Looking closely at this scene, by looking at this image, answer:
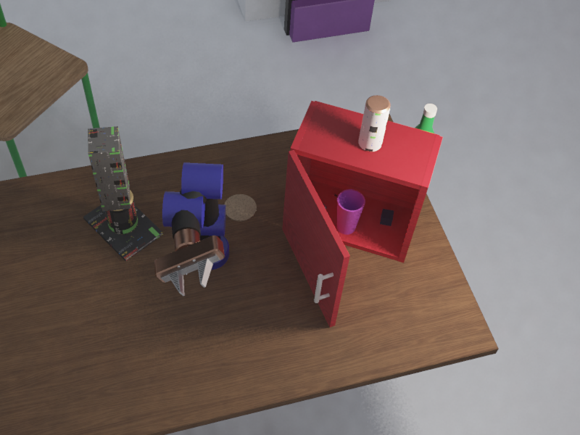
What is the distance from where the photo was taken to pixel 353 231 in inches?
77.79

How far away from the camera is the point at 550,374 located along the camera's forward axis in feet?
8.80

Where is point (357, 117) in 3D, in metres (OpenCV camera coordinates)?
(0.158, -0.232, 1.803)

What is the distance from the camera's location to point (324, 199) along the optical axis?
2032mm

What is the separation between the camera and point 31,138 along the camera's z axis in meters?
3.17

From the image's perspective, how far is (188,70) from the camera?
343.7 centimetres

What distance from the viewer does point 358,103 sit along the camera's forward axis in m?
3.38

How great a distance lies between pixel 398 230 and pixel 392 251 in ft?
0.23

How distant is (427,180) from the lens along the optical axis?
170.5cm

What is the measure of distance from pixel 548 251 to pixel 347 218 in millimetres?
1377

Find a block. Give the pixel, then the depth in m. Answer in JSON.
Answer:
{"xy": [386, 217], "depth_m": 1.974}

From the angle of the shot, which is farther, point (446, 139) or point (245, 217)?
point (446, 139)

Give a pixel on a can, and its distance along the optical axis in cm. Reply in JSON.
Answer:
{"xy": [374, 122], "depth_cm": 166.2}

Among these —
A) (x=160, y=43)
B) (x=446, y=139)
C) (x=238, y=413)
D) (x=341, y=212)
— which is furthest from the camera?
(x=160, y=43)

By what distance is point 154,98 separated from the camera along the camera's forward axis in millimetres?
3329

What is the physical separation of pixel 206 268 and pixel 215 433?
1168mm

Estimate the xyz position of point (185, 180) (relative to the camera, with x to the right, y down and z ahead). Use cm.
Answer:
(-21.3, -7.5, 158.5)

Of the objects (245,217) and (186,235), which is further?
(245,217)

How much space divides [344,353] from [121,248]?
1.987 ft
